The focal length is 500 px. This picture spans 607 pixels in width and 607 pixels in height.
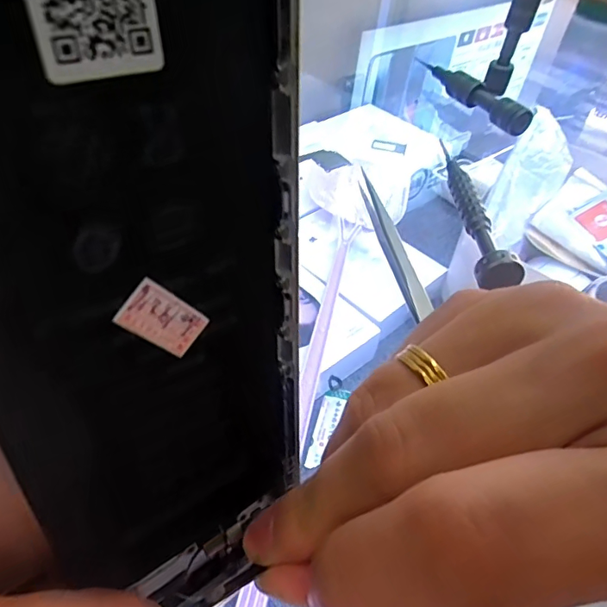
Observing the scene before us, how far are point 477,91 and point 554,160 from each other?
0.295 m

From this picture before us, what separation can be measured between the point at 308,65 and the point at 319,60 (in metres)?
0.047

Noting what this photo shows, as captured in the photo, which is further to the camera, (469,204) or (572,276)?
(572,276)

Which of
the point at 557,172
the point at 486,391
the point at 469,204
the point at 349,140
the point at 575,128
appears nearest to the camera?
the point at 486,391

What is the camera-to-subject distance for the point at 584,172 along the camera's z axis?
2.154ft

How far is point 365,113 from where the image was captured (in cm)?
80.3

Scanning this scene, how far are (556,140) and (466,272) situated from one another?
0.184 meters

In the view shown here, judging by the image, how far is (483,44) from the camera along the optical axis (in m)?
2.498

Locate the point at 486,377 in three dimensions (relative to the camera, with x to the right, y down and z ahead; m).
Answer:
(0.032, 0.013, 0.087)

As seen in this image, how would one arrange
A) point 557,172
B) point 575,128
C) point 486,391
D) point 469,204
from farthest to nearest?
1. point 575,128
2. point 557,172
3. point 469,204
4. point 486,391

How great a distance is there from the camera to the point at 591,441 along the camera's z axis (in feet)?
0.253

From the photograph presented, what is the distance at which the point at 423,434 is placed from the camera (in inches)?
3.32

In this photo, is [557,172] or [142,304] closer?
[142,304]

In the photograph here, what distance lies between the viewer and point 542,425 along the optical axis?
7.9 centimetres

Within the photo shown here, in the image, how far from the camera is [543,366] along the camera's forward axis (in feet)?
0.277

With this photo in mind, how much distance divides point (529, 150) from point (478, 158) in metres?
0.226

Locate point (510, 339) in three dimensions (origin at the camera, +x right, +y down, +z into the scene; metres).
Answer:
(0.040, 0.007, 0.095)

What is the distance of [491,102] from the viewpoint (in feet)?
1.062

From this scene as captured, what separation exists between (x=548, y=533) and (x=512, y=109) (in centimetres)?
30.3

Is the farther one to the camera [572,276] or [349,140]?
[349,140]

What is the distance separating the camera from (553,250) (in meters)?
0.545

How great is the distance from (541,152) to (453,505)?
1.891ft

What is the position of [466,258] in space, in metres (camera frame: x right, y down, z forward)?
(0.179, -0.050, 0.548)
